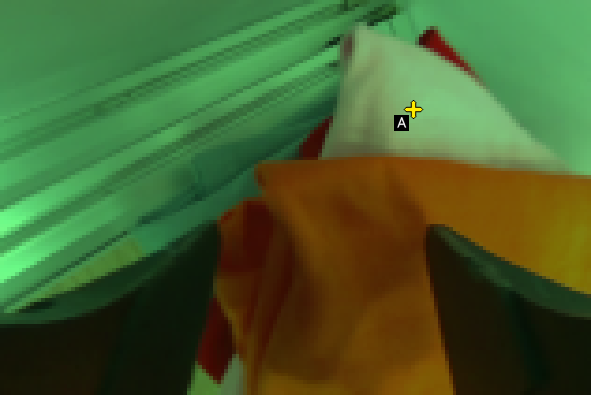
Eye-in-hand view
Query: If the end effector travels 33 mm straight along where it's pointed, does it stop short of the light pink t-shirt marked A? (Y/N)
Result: Y
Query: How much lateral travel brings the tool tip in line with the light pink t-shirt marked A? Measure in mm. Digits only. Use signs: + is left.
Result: -38
